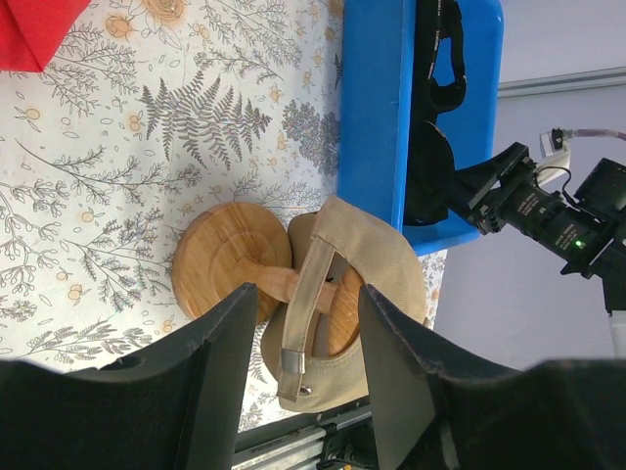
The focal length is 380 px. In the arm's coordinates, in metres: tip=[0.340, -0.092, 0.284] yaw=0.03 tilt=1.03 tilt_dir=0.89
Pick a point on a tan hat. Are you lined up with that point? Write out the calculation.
Tan hat: at (337, 237)
Going straight down, the gripper lands at: (79, 226)
Error right in the image: about 0.114 m
Error up in the image: about -0.001 m
Image right, in the arm's axes = (cos(yaw), sin(yaw)) = (cos(0.03), sin(0.03)) = (1.000, 0.030)
Image up, in the arm's axes = (-sin(yaw), cos(yaw)) = (-0.030, 1.000)
Move = error right * image right + error up * image up = 0.114 * (1.000, 0.030) + (-0.001) * (-0.030, 1.000) = (0.114, 0.002) m
New position = tip + move = (0.340, -0.092) + (0.114, 0.002) = (0.454, -0.090) m
Distance to move = sqrt(0.114^2 + 0.002^2) = 0.114 m
Lined up (within 0.02 m)? 0.114 >= 0.02, so no
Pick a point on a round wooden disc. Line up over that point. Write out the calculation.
Round wooden disc: at (231, 232)
Going straight down, the gripper lands at: (79, 226)
Error right in the image: about 0.141 m
Error up in the image: about -0.018 m
Image right, in the arm's axes = (cos(yaw), sin(yaw)) = (cos(0.03), sin(0.03)) = (1.000, 0.030)
Image up, in the arm's axes = (-sin(yaw), cos(yaw)) = (-0.030, 1.000)
Move = error right * image right + error up * image up = 0.141 * (1.000, 0.030) + (-0.018) * (-0.030, 1.000) = (0.142, -0.014) m
New position = tip + move = (0.340, -0.092) + (0.142, -0.014) = (0.482, -0.106) m
Distance to move = sqrt(0.142^2 + (-0.014)^2) = 0.143 m
Lined up before moving (within 0.02 m)? 0.143 >= 0.02, so no
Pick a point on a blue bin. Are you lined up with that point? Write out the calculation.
Blue bin: at (379, 26)
Going straight down, the gripper lands at: (79, 226)
Error right in the image: about 0.329 m
Error up in the image: about 0.229 m
Image right, in the arm's axes = (cos(yaw), sin(yaw)) = (cos(0.03), sin(0.03)) = (1.000, 0.030)
Image up, in the arm's axes = (-sin(yaw), cos(yaw)) = (-0.030, 1.000)
Move = error right * image right + error up * image up = 0.329 * (1.000, 0.030) + 0.229 * (-0.030, 1.000) = (0.322, 0.239) m
New position = tip + move = (0.340, -0.092) + (0.322, 0.239) = (0.662, 0.147) m
Distance to move = sqrt(0.322^2 + 0.239^2) = 0.401 m
Lined up (within 0.02 m)? 0.401 >= 0.02, so no
